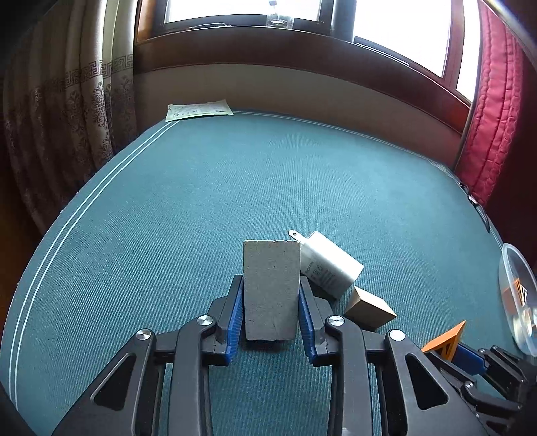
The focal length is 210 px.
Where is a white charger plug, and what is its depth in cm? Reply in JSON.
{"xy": [331, 264], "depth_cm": 12.5}
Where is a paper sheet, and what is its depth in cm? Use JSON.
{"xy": [198, 109], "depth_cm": 38.5}
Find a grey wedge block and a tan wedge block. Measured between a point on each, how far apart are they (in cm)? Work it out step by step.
Grey wedge block: pixel (271, 288), depth ≈ 10.3 cm
Tan wedge block: pixel (369, 310), depth ≈ 11.4 cm
Gap across the image ≈ 6.7 cm
Depth gap = 11.4 - 10.3 = 1.1 cm
Straight-line distance = √(gap across the image² + depth gap²) = √(6.7² + 1.1²) = 6.8 cm
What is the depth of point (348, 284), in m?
0.12
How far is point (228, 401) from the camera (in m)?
0.08
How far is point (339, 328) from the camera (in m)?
0.07
